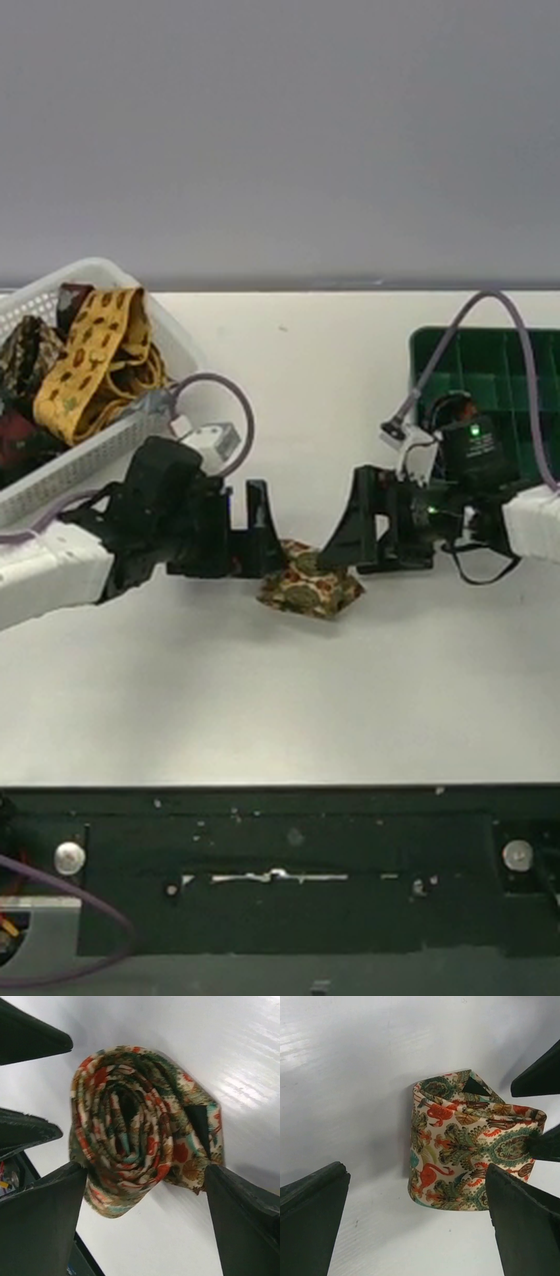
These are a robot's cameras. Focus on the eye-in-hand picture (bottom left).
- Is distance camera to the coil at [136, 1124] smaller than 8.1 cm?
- No.
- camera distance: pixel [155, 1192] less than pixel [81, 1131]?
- No.
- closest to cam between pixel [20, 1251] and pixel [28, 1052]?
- Pixel [20, 1251].
